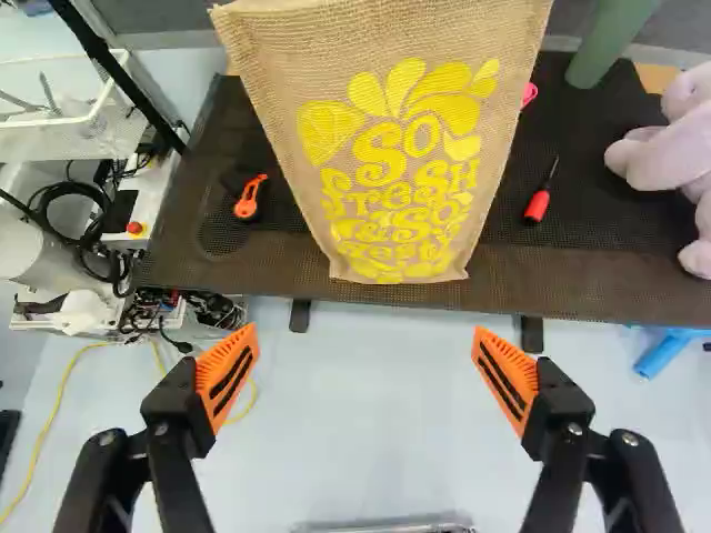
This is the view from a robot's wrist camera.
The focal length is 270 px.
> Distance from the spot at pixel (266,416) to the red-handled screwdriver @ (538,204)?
about 1012 millimetres
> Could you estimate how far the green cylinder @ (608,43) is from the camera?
about 485 millimetres
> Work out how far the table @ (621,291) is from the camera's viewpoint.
about 411 millimetres
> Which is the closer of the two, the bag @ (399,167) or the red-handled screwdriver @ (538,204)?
the bag
